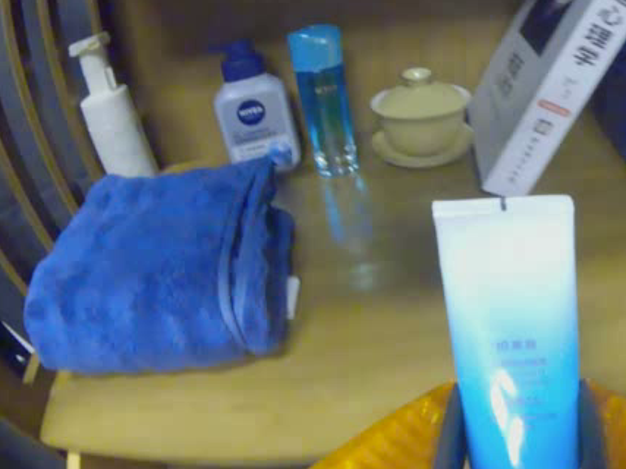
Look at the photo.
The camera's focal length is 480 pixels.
From the blue towel @ (163, 271), how far is the countertop @ (398, 353)?
A. 75 millimeters
B. 258 millimeters
C. 139 millimeters
C. 139 millimeters
Can you measure the blue-white tube @ (507, 353) to the spot at pixel (579, 241)?
A. 143 millimeters
B. 211 millimeters
B. 211 millimeters
depth of the spot at pixel (225, 318)
A. 499 millimeters
B. 248 millimeters
B. 248 millimeters
Work out how far the blue towel @ (163, 271) is from the camera's viewpoint.
A. 131 millimeters
B. 262 millimeters
B. 262 millimeters
I want the one farther from the camera, the countertop @ (398, 353) or the blue-white tube @ (507, 353).
A. the countertop
B. the blue-white tube
A. the countertop
What's the z-distance of the spot at pixel (579, 241) from the camera?
A. 280 millimeters
B. 582 millimeters
A. 280 millimeters
